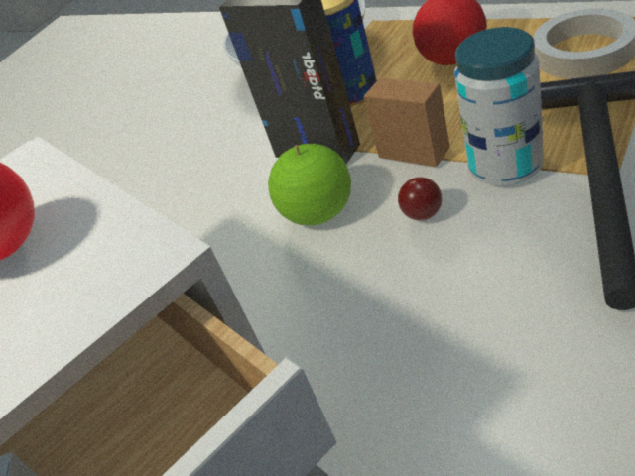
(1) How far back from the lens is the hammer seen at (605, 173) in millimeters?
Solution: 575 millimeters
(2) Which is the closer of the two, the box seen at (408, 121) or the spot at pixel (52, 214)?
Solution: the spot at pixel (52, 214)
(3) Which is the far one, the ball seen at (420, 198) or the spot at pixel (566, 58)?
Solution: the spot at pixel (566, 58)
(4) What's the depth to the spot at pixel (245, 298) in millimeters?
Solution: 618 millimeters
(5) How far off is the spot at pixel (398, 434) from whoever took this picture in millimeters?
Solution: 482 millimeters
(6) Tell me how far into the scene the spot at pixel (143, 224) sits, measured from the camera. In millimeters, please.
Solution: 415 millimeters
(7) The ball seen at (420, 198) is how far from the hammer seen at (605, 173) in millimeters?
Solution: 153 millimeters
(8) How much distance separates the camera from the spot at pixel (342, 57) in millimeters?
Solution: 752 millimeters
